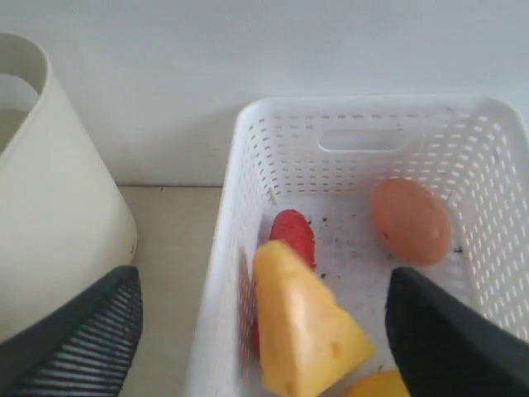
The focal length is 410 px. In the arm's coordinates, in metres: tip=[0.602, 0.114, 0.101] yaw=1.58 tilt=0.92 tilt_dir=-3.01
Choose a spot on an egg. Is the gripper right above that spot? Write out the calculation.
Egg: at (410, 221)
Where the gripper would land: (286, 342)
Offset right in the picture ≈ 0.072 m
Offset up in the picture ≈ 0.072 m
Picture right, in the arm's axes = (cos(yaw), sin(yaw)) = (cos(1.58), sin(1.58)) = (-0.009, 1.000)
Picture up, in the arm's axes = (-sin(yaw), cos(yaw)) = (-1.000, -0.009)
Move = offset right × picture right + offset up × picture up = 0.072 × (-0.009, 1.000) + 0.072 × (-1.000, -0.009) = (-0.073, 0.071) m
Target = tip + move = (0.602, 0.114) + (-0.073, 0.071) = (0.529, 0.185) m
Length of the move = √((-0.073)² + 0.071²) = 0.102 m
Lined up (within 0.02 m)? 0.102 ≥ 0.02, so no
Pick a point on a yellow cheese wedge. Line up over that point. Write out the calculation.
Yellow cheese wedge: at (306, 322)
Where the gripper would land: (286, 342)
Offset right in the picture ≈ 0.009 m
Offset up in the picture ≈ 0.009 m
Picture right, in the arm's axes = (cos(yaw), sin(yaw)) = (cos(1.58), sin(1.58)) = (-0.009, 1.000)
Picture up, in the arm's axes = (-sin(yaw), cos(yaw)) = (-1.000, -0.009)
Move = offset right × picture right + offset up × picture up = 0.009 × (-0.009, 1.000) + 0.009 × (-1.000, -0.009) = (-0.009, 0.009) m
Target = tip + move = (0.602, 0.114) + (-0.009, 0.009) = (0.593, 0.123) m
Length of the move = √((-0.009)² + 0.009²) = 0.013 m
Lined up before the move (within 0.02 m)? 0.013 < 0.02, so yes
